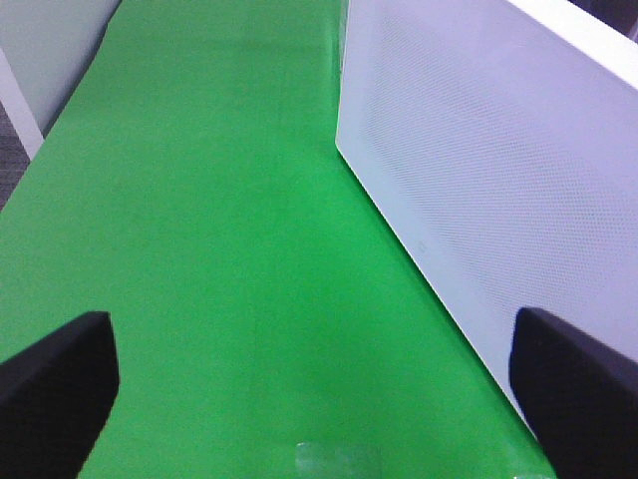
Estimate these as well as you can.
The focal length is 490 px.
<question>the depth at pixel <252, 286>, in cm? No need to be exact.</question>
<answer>42</answer>
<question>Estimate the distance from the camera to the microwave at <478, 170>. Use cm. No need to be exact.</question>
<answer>32</answer>
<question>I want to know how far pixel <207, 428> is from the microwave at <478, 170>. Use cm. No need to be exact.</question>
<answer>26</answer>
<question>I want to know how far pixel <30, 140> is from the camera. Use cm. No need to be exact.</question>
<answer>58</answer>
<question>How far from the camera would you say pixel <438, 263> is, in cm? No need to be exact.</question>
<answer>40</answer>
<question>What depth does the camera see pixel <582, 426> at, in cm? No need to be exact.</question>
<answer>9</answer>
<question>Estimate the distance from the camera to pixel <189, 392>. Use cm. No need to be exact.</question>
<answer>36</answer>
